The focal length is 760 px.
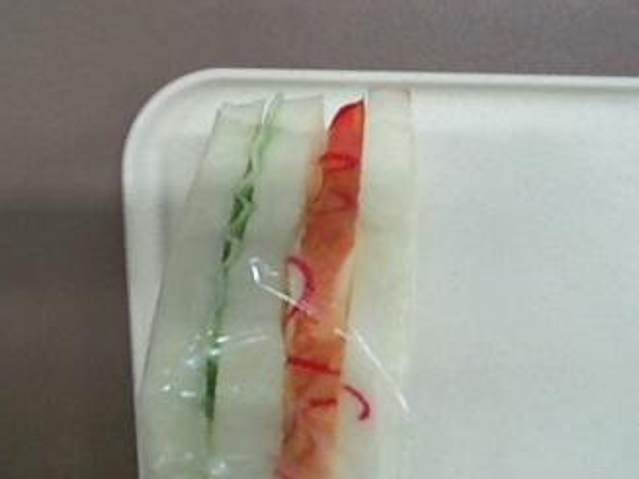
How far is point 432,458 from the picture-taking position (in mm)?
281

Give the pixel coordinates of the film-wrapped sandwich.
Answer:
[286,362]

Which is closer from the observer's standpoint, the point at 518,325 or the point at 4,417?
the point at 518,325

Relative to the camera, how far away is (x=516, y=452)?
0.916 feet

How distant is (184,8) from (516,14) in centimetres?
11.2

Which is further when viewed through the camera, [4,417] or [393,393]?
[4,417]

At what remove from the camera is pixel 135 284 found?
0.895 feet

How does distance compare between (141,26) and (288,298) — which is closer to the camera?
(288,298)

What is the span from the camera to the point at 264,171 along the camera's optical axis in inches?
6.60

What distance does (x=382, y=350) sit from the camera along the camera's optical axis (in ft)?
0.442

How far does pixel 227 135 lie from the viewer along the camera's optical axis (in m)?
0.184

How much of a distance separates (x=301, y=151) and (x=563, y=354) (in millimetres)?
152

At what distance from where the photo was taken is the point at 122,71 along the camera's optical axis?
266mm

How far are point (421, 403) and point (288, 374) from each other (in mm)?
155

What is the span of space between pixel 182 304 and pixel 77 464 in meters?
0.174

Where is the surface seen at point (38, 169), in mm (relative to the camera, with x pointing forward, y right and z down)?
(274, -99, -24)

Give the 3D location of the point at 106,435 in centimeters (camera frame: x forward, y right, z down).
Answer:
(29.0, -8.1, 7.5)

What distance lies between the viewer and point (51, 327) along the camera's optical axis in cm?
28.4
